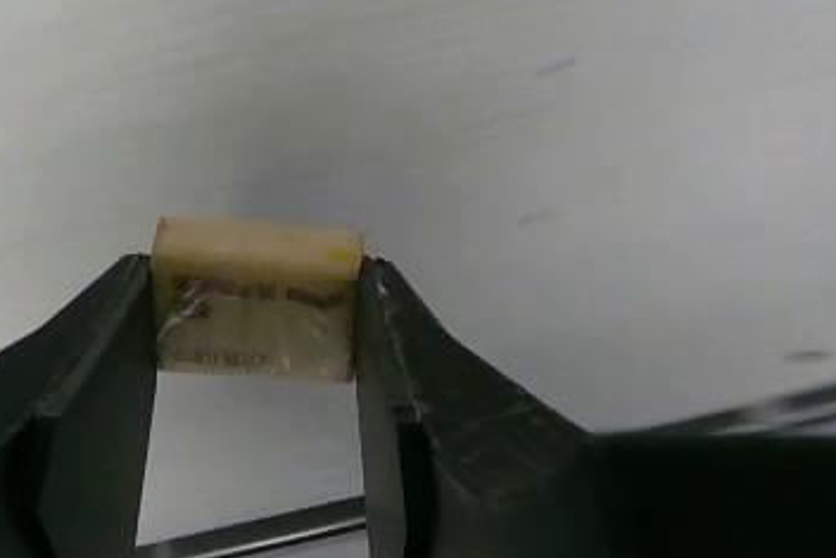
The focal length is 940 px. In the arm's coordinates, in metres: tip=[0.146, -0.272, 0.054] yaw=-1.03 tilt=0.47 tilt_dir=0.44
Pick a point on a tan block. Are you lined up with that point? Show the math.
Tan block: pixel (252, 295)
Where the gripper would land: (257, 280)
Gap right in the image ≈ -0.001 m
Gap up in the image ≈ 0.005 m
Image right, in the arm's axes = (cos(yaw), sin(yaw)) = (cos(-1.03), sin(-1.03)) = (0.515, -0.857)
Image up, in the arm's axes = (-sin(yaw), cos(yaw)) = (0.857, 0.515)
Move = gap right × image right + gap up × image up = -0.001 × (0.515, -0.857) + 0.005 × (0.857, 0.515) = (0.004, 0.003) m
Target = tip + move = (0.146, -0.272) + (0.004, 0.003) = (0.150, -0.269) m
Distance to move = √(0.004² + 0.003²) = 0.005 m
Lined up (within 0.02 m)? 0.005 < 0.02, so yes
